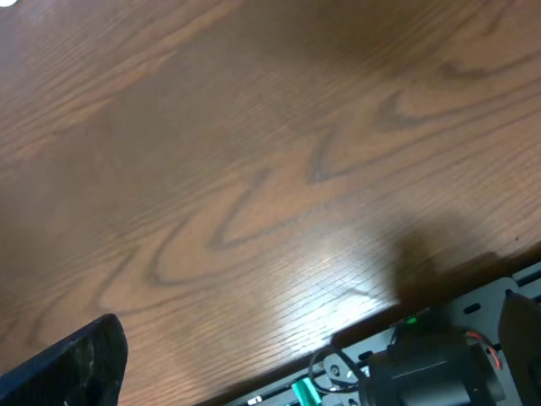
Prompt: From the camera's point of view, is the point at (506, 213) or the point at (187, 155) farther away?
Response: the point at (187, 155)

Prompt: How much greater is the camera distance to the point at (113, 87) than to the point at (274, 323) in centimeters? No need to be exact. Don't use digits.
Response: seven centimetres

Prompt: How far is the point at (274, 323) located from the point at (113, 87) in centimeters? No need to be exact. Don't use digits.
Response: thirty-five centimetres

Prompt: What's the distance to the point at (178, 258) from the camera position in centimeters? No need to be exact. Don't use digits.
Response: forty-five centimetres

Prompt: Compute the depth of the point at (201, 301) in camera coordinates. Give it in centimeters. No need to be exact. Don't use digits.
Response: forty-four centimetres

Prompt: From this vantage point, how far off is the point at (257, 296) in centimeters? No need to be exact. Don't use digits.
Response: forty-one centimetres

